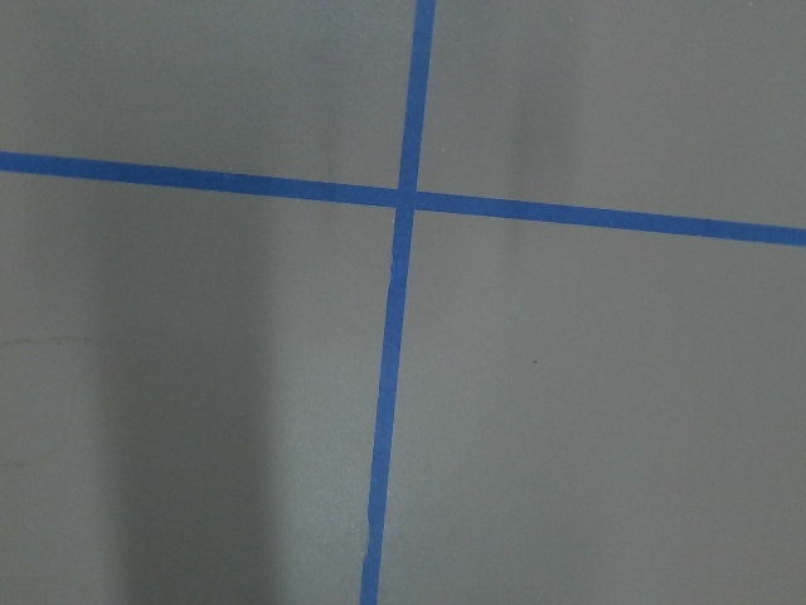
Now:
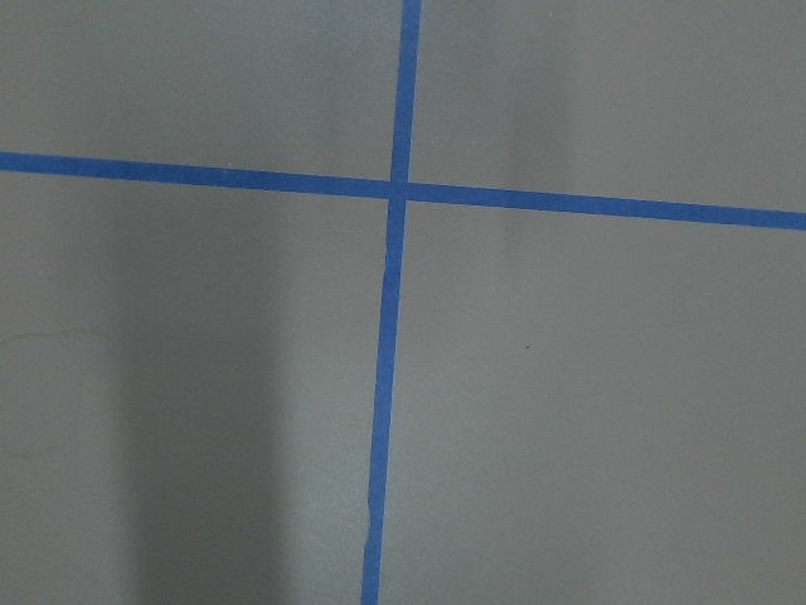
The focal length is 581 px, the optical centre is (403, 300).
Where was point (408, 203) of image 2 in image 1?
[416, 213]
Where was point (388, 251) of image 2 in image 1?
[394, 261]
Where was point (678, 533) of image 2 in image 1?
[677, 549]
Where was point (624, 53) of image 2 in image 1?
[641, 62]
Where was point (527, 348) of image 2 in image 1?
[533, 362]
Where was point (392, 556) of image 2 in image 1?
[391, 570]
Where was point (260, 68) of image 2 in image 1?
[264, 68]
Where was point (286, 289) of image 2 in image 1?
[288, 298]
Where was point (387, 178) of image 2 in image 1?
[395, 186]
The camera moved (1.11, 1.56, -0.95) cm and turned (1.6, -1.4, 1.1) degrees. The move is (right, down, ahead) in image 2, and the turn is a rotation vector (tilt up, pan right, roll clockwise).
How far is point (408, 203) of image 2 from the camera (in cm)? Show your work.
Match in image 1: (416, 213)
Lens distortion: small
With the camera's turn undone = (416, 213) rotated by (-1.6, 1.4, -1.1) degrees = (429, 229)
Disparity in y = 229 − 203 = 26 px
Pixels from centre = 229 − 300 = -71 px
Depth = (focal length × move down − pixels from centre × move ahead) ÷ disparity = (581 × 1.56 − (-71) × (-0.95)) ÷ 26 = (906.36 − 67.45) ÷ 26 = 838.91 ÷ 26 = 32.3 cm
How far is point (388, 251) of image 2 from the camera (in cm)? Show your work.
Match in image 1: (394, 261)
Lens distortion: small
With the camera's turn undone = (394, 261) rotated by (-1.6, 1.4, -1.1) degrees = (408, 277)
Disparity in y = 277 − 251 = 26 px
Pixels from centre = 277 − 300 = -23 px
Depth = (focal length × move down − pixels from centre × move ahead) ÷ disparity = (581 × 1.56 − (-23) × (-0.95)) ÷ 26 = (906.36 − 21.85) ÷ 26 = 884.51 ÷ 26 = 34.0 cm
